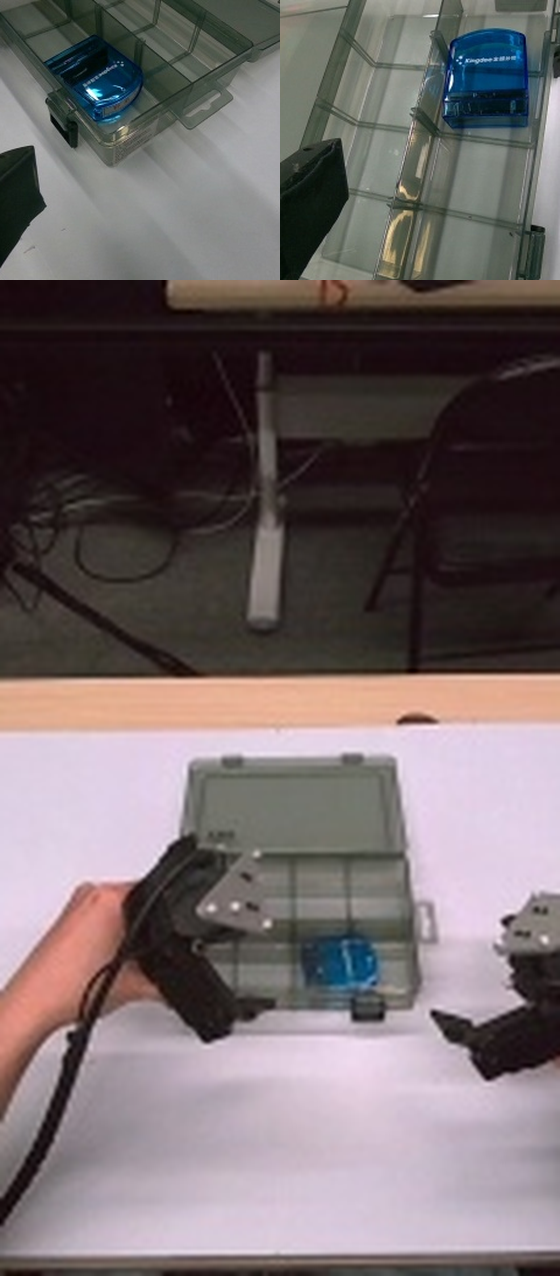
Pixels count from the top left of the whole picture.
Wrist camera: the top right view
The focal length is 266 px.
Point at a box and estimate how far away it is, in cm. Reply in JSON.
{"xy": [382, 152], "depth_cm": 18.4}
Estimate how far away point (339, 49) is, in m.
0.169
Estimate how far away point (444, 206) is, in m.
0.164
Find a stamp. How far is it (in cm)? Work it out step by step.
Location: (487, 77)
Edges: (486, 30), (486, 127)
Apparent span = 127 - 30 = 97 px
Actual span ~ 6.1 cm
Distance from the camera = focal length * actual span / apparent span = 266 * 6.1 / 97 = 16.7 cm
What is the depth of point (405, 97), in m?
0.192
